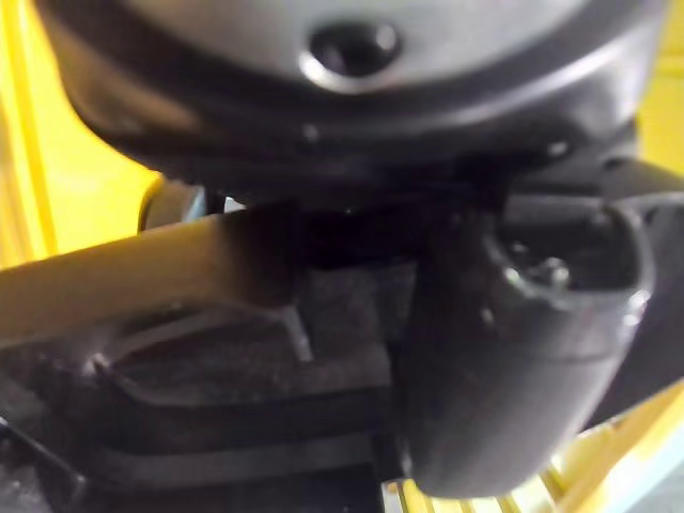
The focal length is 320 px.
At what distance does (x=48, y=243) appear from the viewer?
22.5 cm

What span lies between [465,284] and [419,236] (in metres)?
0.015

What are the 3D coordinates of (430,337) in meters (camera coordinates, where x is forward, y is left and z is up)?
(0.060, -0.014, -0.011)

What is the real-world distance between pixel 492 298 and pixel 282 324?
4.0 cm

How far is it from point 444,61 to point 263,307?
0.166ft

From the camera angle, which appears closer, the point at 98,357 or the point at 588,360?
the point at 588,360

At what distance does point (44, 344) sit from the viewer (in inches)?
2.53

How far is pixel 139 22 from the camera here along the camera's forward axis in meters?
0.045

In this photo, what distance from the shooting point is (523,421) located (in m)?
0.055

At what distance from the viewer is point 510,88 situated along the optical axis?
0.161 ft

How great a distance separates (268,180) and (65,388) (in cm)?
6.6

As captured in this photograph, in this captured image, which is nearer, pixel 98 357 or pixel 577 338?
pixel 577 338

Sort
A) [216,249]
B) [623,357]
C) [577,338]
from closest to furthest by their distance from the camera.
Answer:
1. [577,338]
2. [216,249]
3. [623,357]

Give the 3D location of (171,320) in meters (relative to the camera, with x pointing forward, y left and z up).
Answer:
(0.065, 0.037, -0.009)

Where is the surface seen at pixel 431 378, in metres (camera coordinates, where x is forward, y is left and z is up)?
(0.061, -0.014, -0.019)

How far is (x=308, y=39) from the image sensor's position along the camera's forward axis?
0.152 feet

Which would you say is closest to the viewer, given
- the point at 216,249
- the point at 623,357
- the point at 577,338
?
the point at 577,338

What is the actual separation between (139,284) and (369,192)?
0.164 feet

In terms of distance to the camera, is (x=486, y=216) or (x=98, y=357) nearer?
(x=486, y=216)

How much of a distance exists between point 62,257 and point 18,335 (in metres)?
0.018

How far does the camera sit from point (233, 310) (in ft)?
0.205

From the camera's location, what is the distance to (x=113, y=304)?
0.211 ft

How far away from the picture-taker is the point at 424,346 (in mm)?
61
